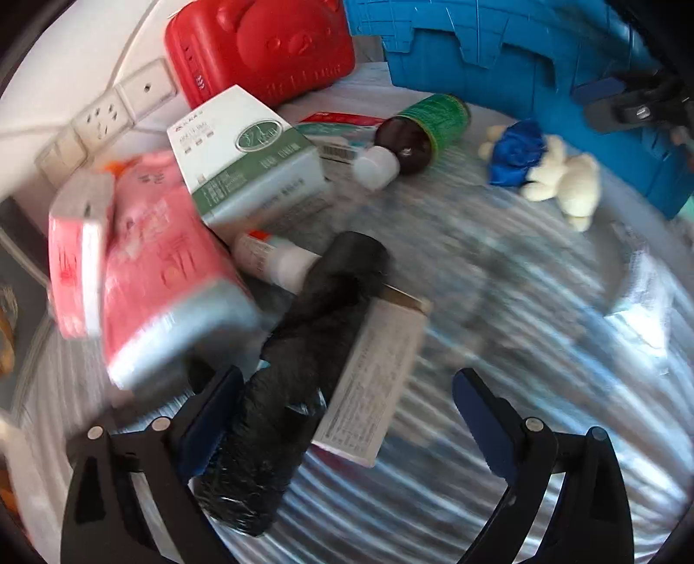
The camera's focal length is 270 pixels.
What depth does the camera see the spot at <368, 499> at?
Around 9.4 centimetres.

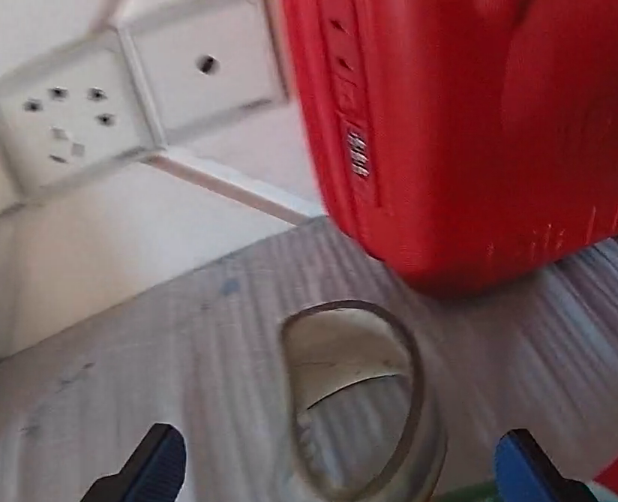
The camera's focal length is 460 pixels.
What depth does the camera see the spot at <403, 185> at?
Around 19.2 centimetres.

